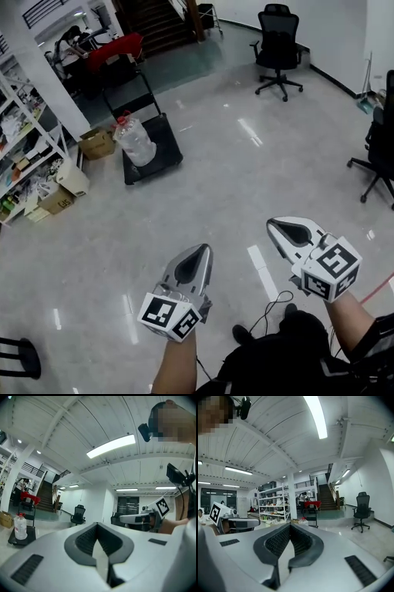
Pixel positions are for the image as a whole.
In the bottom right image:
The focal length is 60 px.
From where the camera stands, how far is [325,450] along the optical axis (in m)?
1.81

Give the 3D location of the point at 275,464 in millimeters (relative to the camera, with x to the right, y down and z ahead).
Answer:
(-916, -1374, 2433)

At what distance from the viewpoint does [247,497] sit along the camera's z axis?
479.7 centimetres

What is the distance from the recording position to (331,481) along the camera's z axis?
518.1cm

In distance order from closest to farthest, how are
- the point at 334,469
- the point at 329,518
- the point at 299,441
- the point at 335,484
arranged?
1. the point at 299,441
2. the point at 329,518
3. the point at 334,469
4. the point at 335,484

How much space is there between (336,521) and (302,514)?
6.886 ft

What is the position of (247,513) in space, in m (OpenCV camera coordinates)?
(-4.828, 1.922, 4.566)

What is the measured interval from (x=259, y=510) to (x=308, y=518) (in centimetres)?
291.0

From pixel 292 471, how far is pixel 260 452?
1685mm

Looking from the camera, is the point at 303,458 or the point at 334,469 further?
the point at 334,469

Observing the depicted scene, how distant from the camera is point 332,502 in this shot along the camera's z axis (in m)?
4.23

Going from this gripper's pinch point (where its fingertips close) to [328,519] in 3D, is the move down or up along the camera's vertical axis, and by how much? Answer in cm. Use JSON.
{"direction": "down", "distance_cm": 100.1}

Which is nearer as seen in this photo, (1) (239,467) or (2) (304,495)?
(1) (239,467)

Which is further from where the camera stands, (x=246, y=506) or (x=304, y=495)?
(x=246, y=506)

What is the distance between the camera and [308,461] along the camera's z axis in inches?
96.68

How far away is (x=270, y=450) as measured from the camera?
1.56 metres

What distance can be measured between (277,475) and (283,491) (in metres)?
1.32

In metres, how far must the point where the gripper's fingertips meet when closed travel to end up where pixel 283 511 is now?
2.37

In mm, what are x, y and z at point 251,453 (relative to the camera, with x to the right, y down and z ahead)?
(-1491, -1432, 1427)

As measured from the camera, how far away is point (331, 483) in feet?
18.56

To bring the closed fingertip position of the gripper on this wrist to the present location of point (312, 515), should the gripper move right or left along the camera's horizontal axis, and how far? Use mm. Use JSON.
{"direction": "right", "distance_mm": 962}

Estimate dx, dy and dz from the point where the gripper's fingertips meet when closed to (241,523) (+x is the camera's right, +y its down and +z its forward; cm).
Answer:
(-14.6, 3.3, 1.4)

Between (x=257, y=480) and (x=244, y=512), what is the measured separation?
3563mm

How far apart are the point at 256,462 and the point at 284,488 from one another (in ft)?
5.76

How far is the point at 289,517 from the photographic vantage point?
3091mm

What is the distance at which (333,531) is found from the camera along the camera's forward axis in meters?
1.62

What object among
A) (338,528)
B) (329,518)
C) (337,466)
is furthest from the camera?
(337,466)
